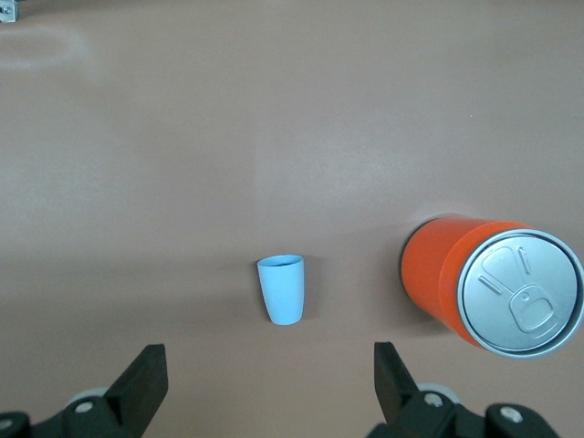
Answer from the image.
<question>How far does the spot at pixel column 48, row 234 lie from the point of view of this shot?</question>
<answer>Somewhere near 63.6 centimetres.</answer>
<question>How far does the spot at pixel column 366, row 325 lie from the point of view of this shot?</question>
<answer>Somewhere near 64.6 centimetres.</answer>
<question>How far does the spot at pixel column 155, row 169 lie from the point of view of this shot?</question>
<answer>Somewhere near 63.0 centimetres.</answer>
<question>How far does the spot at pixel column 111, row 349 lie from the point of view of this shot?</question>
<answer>Somewhere near 64.8 centimetres.</answer>
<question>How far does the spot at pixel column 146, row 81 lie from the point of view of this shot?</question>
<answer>Somewhere near 62.2 centimetres.</answer>
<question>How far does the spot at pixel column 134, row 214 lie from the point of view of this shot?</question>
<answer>Somewhere near 63.5 centimetres.</answer>
